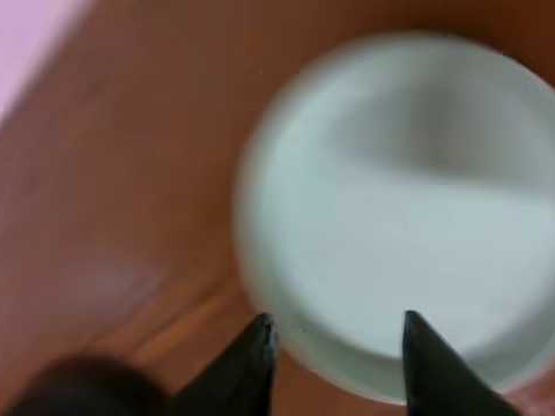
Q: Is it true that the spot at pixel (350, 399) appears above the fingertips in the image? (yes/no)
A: No
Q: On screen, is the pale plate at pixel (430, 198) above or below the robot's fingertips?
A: Above
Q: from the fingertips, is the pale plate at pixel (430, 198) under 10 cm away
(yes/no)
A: No
